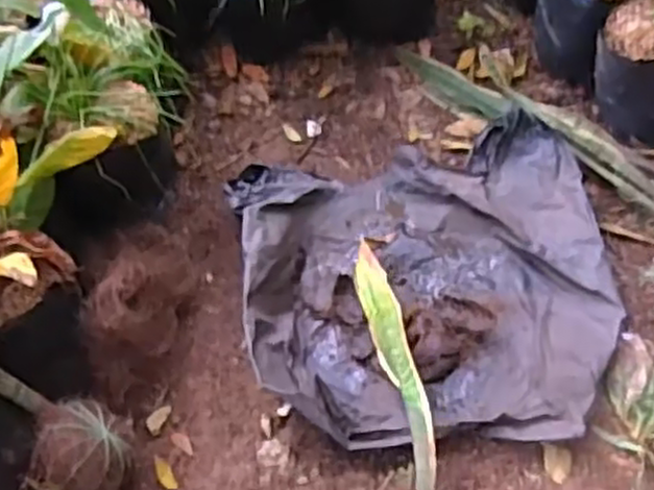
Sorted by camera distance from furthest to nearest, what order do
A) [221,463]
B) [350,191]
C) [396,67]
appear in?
[396,67], [350,191], [221,463]

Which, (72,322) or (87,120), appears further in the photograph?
(87,120)

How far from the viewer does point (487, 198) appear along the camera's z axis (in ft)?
3.378

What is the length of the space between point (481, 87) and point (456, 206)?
206 mm

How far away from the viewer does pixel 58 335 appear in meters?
0.872

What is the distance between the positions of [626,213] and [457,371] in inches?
12.25

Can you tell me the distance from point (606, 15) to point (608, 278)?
0.348m

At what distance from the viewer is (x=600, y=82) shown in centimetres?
104.8

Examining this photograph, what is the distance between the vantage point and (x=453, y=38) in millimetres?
1187

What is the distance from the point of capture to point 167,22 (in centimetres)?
112.2

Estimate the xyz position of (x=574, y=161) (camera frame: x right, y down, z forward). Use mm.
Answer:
(312, -106, 1014)

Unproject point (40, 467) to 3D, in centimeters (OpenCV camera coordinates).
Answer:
(-31.0, 24.1, 86.5)

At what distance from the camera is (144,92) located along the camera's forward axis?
3.310ft

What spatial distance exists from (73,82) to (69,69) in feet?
0.054

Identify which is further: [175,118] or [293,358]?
[175,118]

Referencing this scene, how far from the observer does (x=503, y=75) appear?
113.3 cm

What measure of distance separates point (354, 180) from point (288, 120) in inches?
6.11

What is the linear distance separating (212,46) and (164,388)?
53.5 centimetres

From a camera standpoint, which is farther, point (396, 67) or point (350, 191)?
point (396, 67)

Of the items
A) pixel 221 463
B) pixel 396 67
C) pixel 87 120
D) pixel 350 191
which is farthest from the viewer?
pixel 396 67

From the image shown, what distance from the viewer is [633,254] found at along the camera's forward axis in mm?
976

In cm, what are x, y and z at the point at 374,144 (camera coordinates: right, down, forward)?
(6.8, -14.2, 113.7)

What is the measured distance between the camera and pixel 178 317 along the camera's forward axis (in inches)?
38.83
